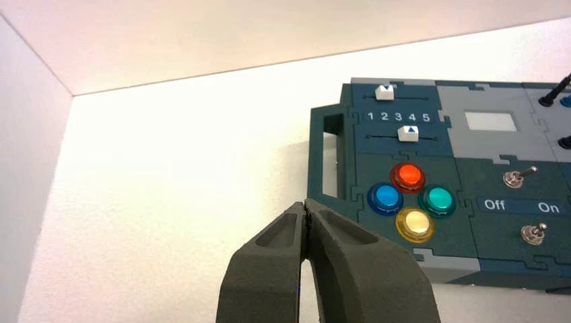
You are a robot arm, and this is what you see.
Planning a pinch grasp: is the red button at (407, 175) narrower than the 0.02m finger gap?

no

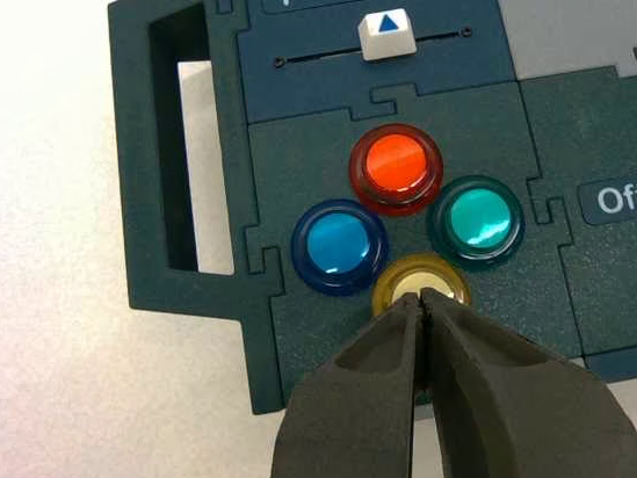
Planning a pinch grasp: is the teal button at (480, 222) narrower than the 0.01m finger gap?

no

